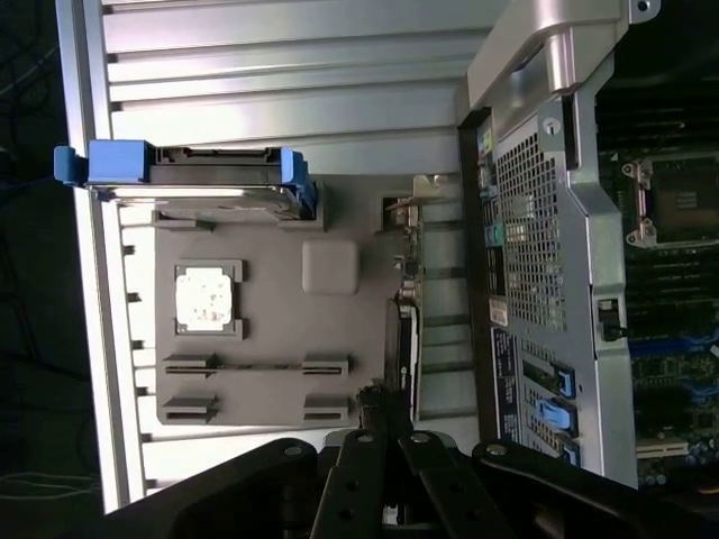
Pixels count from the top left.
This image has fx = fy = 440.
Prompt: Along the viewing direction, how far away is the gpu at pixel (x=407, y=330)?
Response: 291 millimetres

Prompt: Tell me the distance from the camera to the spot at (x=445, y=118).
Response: 367 millimetres

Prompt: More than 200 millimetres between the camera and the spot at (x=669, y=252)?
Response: yes

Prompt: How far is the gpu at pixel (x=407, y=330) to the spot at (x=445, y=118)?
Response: 188 millimetres

